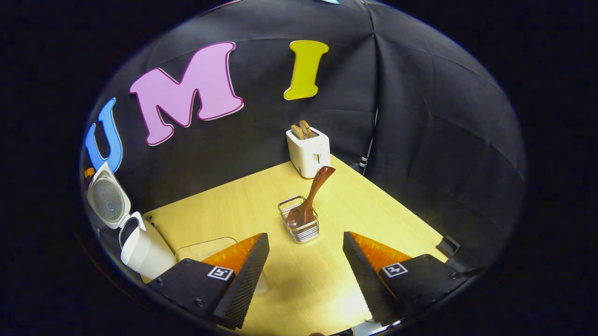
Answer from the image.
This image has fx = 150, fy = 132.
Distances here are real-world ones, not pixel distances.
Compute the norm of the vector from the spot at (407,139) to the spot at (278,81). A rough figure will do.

About 57 centimetres

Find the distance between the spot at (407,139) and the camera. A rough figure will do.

About 52 centimetres

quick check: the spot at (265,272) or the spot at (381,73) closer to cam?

The spot at (265,272)

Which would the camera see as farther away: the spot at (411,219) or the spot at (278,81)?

The spot at (278,81)

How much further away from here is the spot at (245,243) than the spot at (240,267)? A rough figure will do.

About 4 centimetres

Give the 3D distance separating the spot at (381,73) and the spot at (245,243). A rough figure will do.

About 79 centimetres

